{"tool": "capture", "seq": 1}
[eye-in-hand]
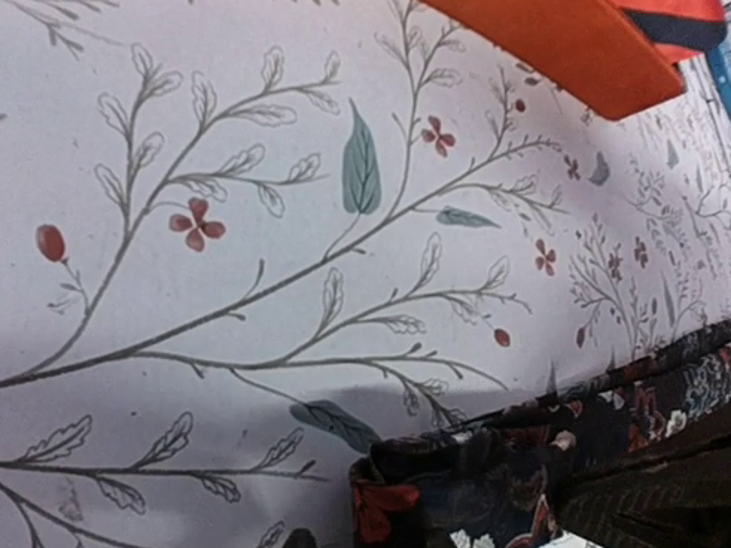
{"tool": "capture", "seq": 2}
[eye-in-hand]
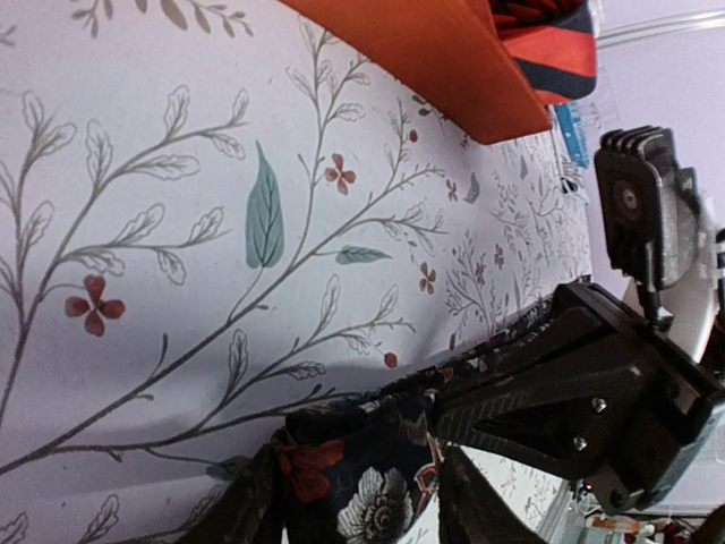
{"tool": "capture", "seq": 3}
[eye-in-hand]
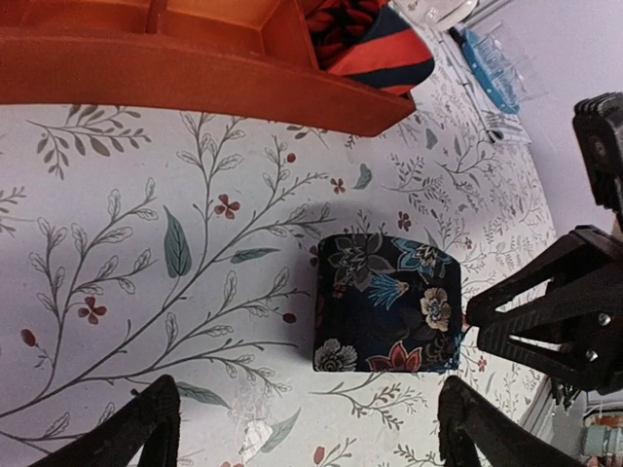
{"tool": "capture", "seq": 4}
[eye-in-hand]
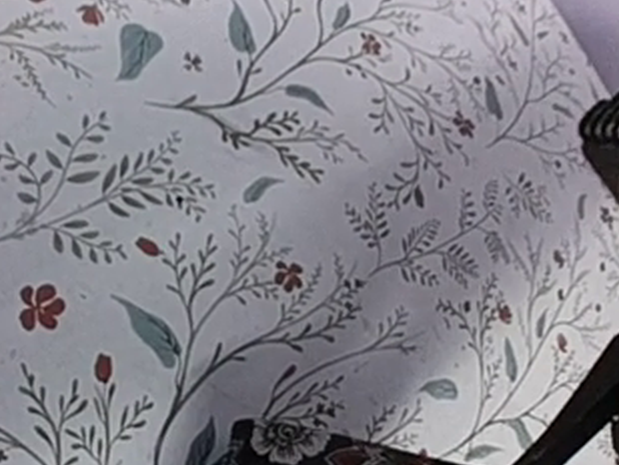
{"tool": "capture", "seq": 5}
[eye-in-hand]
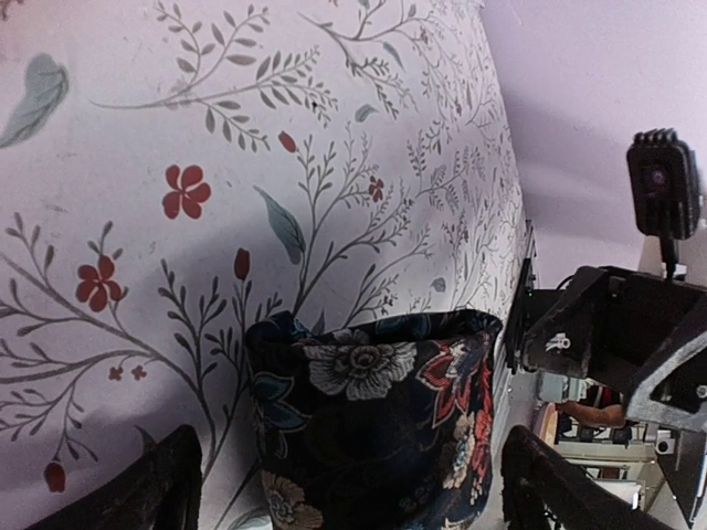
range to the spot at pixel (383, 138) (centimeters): 19
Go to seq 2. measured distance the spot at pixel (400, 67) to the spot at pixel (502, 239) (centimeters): 14
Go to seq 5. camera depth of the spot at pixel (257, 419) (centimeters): 10
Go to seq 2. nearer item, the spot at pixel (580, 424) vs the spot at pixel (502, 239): spot at pixel (580, 424)
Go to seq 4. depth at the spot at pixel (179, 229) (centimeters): 26
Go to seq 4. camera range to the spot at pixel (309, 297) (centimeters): 28
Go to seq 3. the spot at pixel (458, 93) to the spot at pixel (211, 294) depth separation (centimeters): 26
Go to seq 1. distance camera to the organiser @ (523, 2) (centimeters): 17
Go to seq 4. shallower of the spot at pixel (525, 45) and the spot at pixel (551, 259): spot at pixel (551, 259)
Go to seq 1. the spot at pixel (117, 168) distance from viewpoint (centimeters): 10
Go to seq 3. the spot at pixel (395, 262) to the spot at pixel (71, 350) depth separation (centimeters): 5
